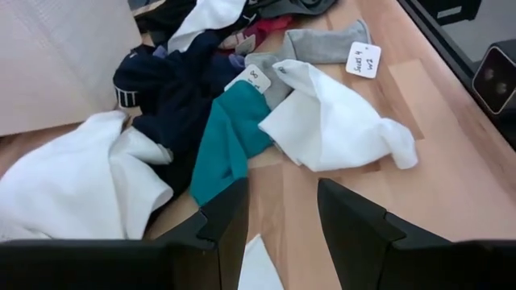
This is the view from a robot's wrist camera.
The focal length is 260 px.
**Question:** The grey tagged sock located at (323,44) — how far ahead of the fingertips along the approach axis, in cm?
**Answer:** 25.9 cm

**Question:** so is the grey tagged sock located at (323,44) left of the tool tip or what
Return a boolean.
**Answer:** False

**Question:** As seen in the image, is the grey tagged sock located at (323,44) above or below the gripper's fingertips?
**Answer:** Above

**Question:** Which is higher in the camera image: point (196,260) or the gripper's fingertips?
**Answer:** The gripper's fingertips

